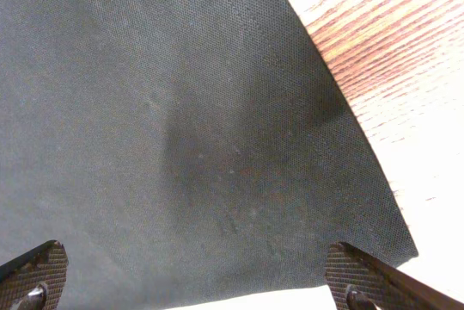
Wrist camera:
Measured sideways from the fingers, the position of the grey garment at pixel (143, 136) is 1.2 inches left.
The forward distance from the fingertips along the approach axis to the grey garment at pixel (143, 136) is 3.1 inches.
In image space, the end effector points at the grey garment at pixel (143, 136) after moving up.
